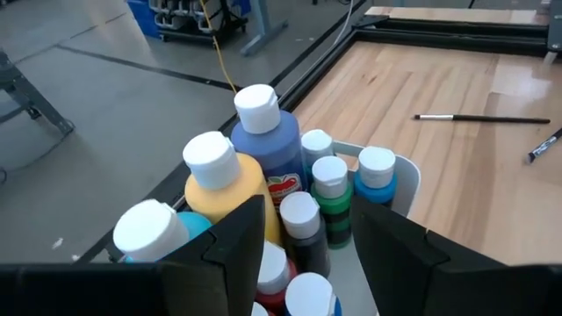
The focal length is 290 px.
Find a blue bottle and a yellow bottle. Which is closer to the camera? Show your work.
Blue bottle: at (266, 132), depth ≈ 19.1 cm
Yellow bottle: at (225, 180), depth ≈ 16.0 cm
Comparison: 16.0 < 19.1
Answer: yellow bottle
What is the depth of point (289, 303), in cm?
15.3
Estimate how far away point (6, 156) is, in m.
2.030
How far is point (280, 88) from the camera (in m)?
2.091
